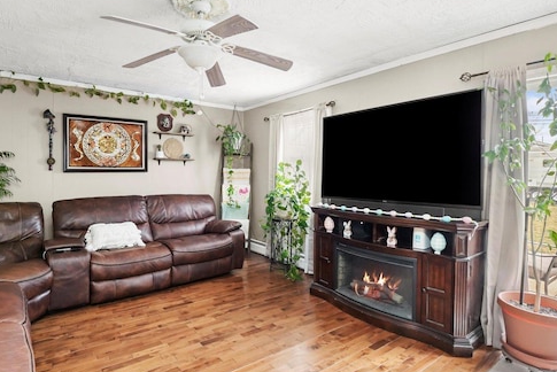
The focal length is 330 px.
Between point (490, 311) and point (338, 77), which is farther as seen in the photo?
point (338, 77)

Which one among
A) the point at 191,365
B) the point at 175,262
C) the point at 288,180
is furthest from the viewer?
the point at 288,180

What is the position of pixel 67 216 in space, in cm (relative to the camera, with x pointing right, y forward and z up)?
(-243, 368, -35)

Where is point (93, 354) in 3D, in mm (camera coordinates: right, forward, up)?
(-1342, 2371, -1214)

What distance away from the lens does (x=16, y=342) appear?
160 cm

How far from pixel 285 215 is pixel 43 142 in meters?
3.17

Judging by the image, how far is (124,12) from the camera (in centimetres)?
221

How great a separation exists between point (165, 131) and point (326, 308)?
3275mm

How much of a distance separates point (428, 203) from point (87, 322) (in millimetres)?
3129

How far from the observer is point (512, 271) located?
8.41ft

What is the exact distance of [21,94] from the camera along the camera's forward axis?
146 inches

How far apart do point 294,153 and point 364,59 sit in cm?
169

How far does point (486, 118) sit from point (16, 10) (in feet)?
11.7

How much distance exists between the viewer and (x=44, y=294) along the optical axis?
2849 millimetres

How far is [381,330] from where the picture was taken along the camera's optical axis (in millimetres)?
2853

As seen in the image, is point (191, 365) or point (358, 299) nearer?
point (191, 365)

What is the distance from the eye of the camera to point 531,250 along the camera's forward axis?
8.51 ft

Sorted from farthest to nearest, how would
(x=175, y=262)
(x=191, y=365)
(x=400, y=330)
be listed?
(x=175, y=262) → (x=400, y=330) → (x=191, y=365)

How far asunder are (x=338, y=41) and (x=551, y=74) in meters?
1.57

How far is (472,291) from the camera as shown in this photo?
2600 mm

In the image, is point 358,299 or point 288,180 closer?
point 358,299

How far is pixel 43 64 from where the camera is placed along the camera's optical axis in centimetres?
333

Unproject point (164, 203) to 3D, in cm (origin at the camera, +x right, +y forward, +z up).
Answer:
(-155, 441, -24)
